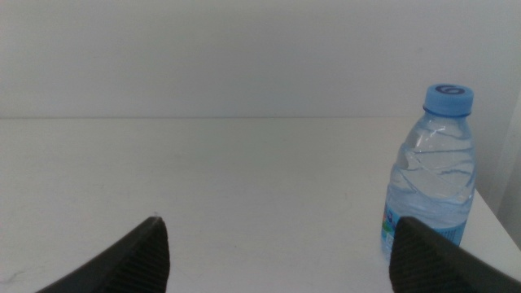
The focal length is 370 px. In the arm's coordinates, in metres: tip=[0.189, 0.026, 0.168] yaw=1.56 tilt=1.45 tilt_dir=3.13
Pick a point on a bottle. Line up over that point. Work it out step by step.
Bottle: at (433, 171)
Where the gripper would land: below the picture
Offset right in the picture ≈ 0.117 m
Offset up in the picture ≈ 0.137 m
Picture right, in the arm's axes = (cos(yaw), sin(yaw)) = (cos(1.56), sin(1.56)) = (0.011, 1.000)
Picture up, in the arm's axes = (-sin(yaw), cos(yaw)) = (-1.000, 0.011)
Move = offset right × picture right + offset up × picture up = 0.117 × (0.011, 1.000) + 0.137 × (-1.000, 0.011) = (-0.136, 0.119) m
New position = tip + move = (0.189, 0.026) + (-0.136, 0.119) = (0.053, 0.145) m
Distance to move = √((-0.136)² + 0.119²) = 0.181 m
Already lined up (within 0.02 m)? 0.181 ≥ 0.02, so no
